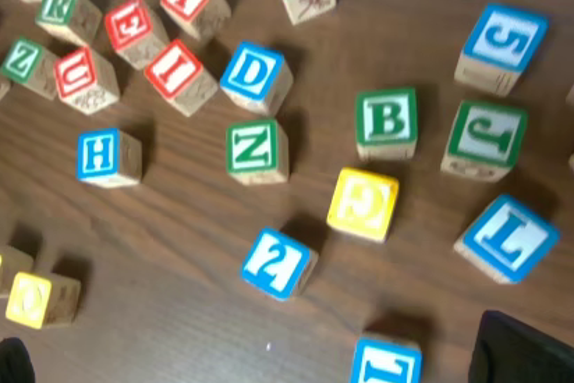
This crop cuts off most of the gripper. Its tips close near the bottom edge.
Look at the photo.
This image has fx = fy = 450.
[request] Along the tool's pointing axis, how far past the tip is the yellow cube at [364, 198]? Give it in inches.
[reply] ~5.4 in
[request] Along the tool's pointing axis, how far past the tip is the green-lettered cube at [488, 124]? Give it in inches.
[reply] ~5.6 in
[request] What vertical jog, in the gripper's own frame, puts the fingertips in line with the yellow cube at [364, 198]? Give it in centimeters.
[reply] 2.4 cm down
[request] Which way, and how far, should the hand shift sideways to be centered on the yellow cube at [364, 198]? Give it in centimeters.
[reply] 6.3 cm to the right
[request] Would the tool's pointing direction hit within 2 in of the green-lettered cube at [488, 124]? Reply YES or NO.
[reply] NO
